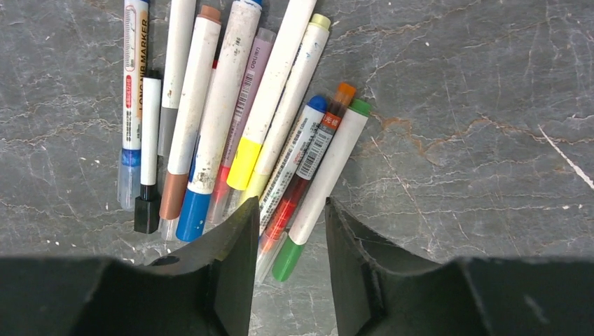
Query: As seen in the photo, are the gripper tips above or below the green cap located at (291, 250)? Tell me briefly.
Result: In the photo, the gripper tips are above the green cap located at (291, 250).
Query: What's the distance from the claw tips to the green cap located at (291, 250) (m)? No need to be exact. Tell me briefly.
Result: From the end effector fingertips to the green cap located at (291, 250) it is 0.05 meters.
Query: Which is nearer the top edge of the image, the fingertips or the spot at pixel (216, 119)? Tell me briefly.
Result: The spot at pixel (216, 119) is closer to the top edge than the fingertips.
